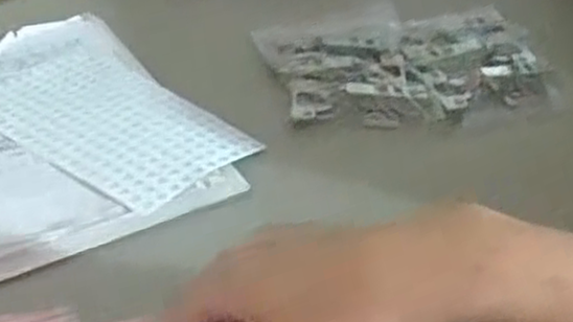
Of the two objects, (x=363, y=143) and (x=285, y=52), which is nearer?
(x=363, y=143)

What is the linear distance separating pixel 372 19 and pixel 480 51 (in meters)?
0.113

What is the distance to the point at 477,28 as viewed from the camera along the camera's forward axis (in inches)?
28.67

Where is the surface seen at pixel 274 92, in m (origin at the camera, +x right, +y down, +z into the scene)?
(-0.010, -0.057, 0.655)

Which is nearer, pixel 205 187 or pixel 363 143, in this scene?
pixel 205 187

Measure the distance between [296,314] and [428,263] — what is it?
5.8 cm

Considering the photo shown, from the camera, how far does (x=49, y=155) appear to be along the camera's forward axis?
0.583 meters

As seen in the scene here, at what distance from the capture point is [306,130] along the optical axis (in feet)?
2.037

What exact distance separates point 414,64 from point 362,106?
0.258ft

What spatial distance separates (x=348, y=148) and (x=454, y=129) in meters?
0.091

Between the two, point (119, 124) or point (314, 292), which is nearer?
point (314, 292)

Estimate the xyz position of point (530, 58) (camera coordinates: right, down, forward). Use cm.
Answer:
(21.5, -9.1, 69.2)

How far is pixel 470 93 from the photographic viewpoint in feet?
2.169

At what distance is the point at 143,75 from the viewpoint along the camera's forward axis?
680 mm

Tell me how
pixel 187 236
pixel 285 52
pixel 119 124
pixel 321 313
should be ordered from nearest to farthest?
pixel 321 313 → pixel 187 236 → pixel 119 124 → pixel 285 52

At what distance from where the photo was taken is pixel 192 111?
63.3cm

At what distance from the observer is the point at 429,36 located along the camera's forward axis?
72.0cm

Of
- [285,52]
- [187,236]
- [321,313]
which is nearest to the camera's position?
[321,313]

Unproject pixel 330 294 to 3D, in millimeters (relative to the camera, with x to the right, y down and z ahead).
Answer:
(18, 53, 310)

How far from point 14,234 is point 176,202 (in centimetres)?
10.8

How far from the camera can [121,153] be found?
1.908ft

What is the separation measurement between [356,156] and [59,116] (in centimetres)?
23.9

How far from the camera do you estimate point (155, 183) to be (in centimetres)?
55.0
